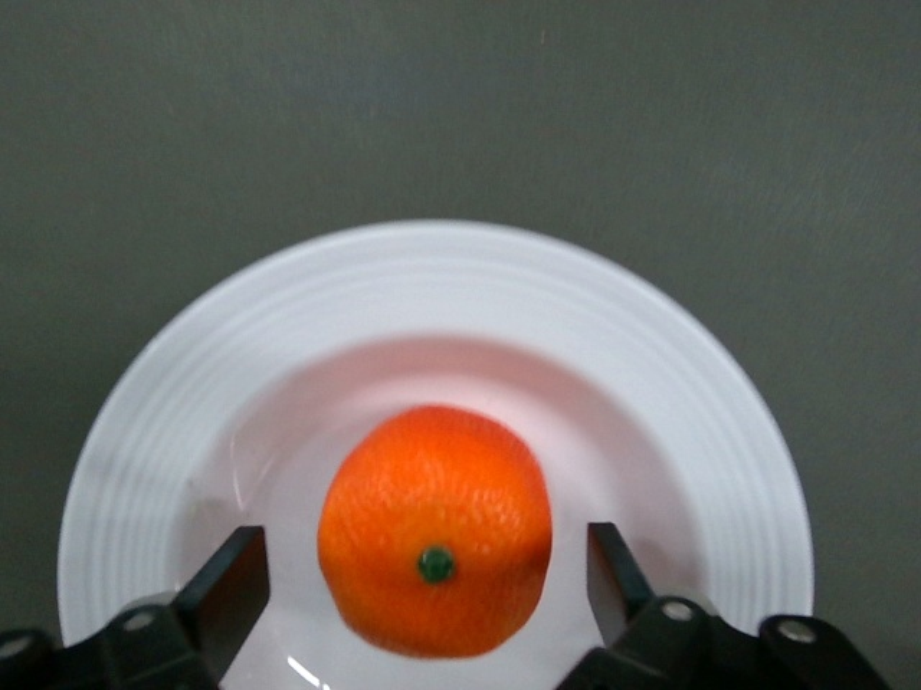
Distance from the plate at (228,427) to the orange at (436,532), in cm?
7.5
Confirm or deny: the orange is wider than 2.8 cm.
Yes
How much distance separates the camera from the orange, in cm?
13.3
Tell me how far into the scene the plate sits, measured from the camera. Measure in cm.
16.6
